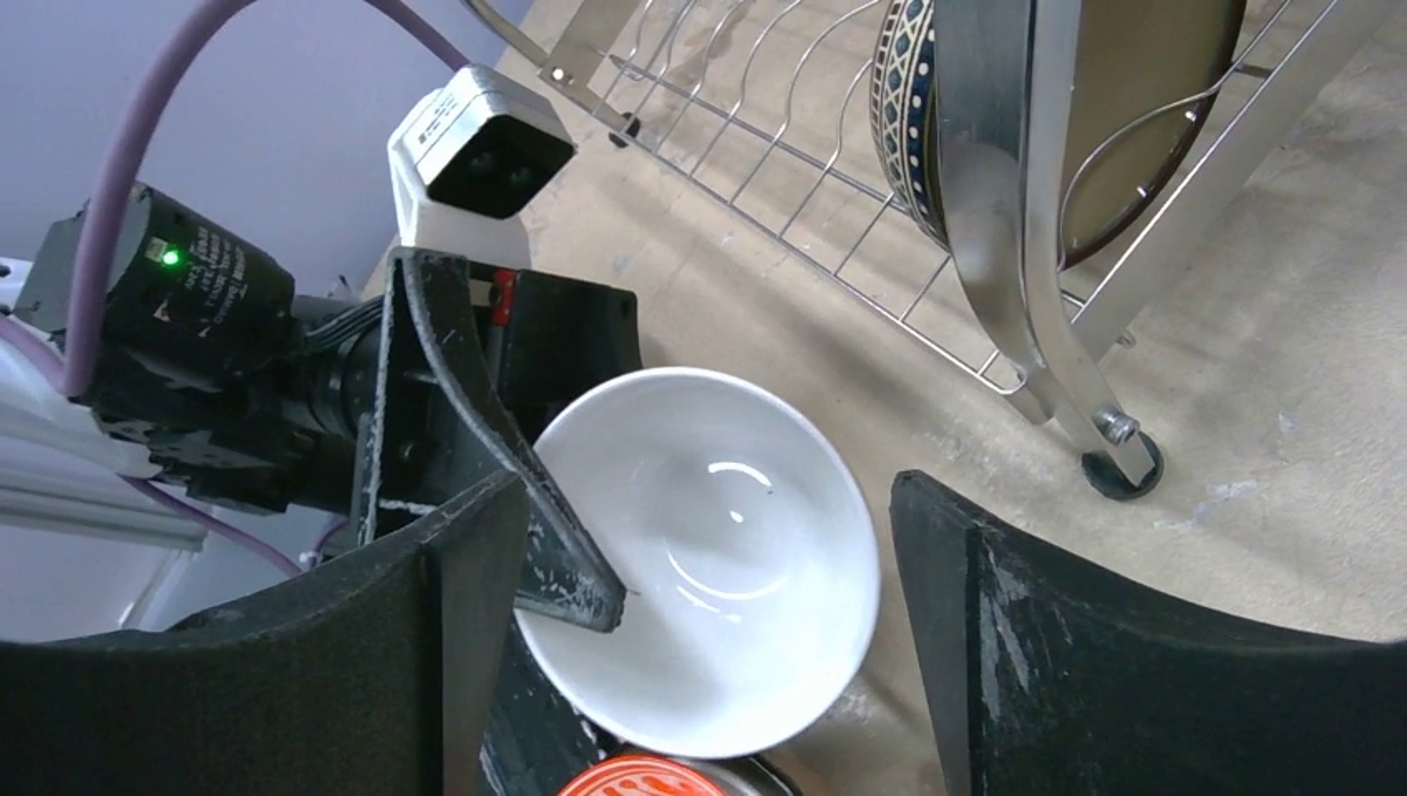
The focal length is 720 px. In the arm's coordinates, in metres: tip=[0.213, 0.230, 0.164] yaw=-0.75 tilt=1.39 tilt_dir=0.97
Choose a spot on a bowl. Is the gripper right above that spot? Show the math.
Bowl: at (710, 488)
Going straight down, the gripper lands at: (862, 545)
Offset right in the picture ≈ -0.051 m
Offset up in the picture ≈ 0.027 m
Picture right, in the arm's axes = (cos(yaw), sin(yaw)) = (cos(-0.75), sin(-0.75)) = (0.732, -0.682)
Picture up, in the arm's axes = (-sin(yaw), cos(yaw)) = (0.682, 0.732)
Move = offset right × picture right + offset up × picture up = -0.051 × (0.732, -0.682) + 0.027 × (0.682, 0.732) = (-0.019, 0.055) m
Goal = tip + move = (0.213, 0.230) + (-0.019, 0.055) = (0.194, 0.285) m
Distance to move = √((-0.019)² + 0.055²) = 0.058 m
Lined up (within 0.02 m)? 0.058 ≥ 0.02, so no
